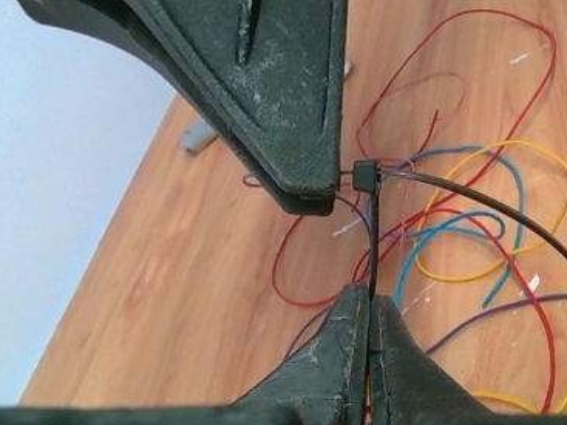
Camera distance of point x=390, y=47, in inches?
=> Roughly 18.6 inches
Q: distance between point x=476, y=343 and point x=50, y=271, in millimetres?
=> Roughly 552 millimetres
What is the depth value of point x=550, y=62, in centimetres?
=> Roughly 31.8 centimetres
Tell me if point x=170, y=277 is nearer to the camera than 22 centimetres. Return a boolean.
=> False
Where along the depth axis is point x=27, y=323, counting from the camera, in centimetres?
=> Roughly 65.7 centimetres
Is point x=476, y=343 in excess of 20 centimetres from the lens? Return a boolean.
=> True
